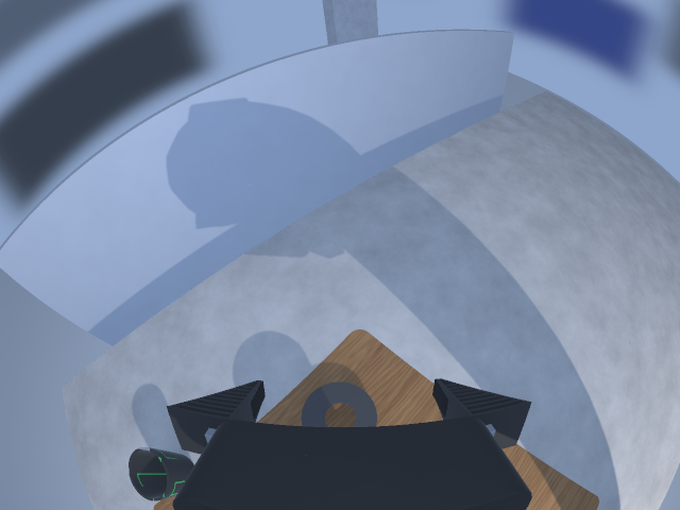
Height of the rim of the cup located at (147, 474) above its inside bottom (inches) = 2.2
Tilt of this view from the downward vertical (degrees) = 36
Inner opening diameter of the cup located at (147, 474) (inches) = 2.0
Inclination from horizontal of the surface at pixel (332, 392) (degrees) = 0
